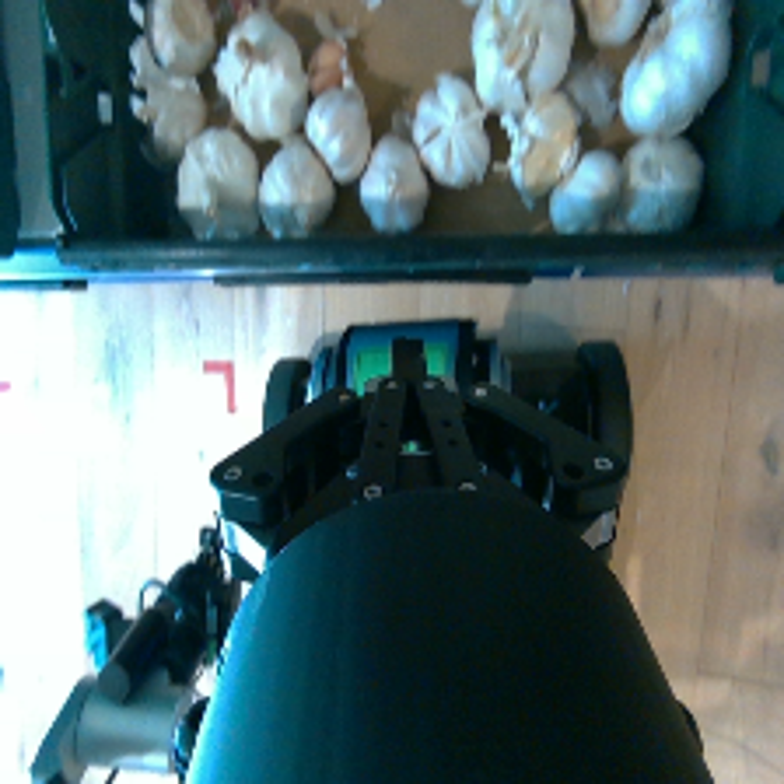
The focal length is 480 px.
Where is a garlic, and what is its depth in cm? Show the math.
Position in the image: (218, 173)
Endpoints: (180, 183), (257, 183)
Apparent size = 257 - 180 = 77 px
Physical size: about 4.4 cm
Distance = focal length * physical size / apparent size = 480 * 4.4 / 77 = 27.4 cm
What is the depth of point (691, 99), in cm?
22.5
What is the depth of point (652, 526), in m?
0.753
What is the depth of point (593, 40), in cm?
25.3
